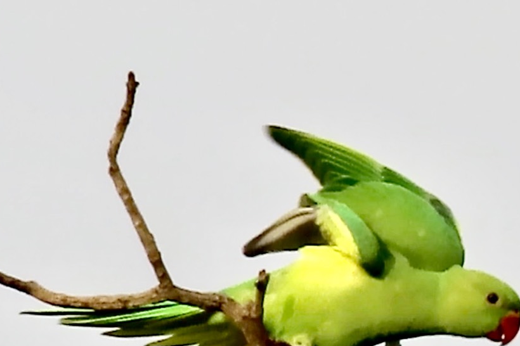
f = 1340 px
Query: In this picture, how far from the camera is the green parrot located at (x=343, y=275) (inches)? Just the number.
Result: 37.1
